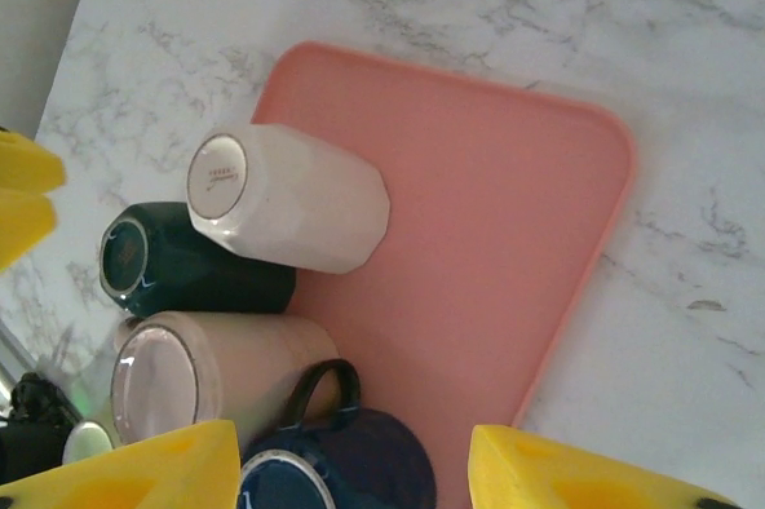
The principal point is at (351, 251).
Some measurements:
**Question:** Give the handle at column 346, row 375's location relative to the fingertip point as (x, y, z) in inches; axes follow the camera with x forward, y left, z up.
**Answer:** (8.8, 0.1, -1.6)

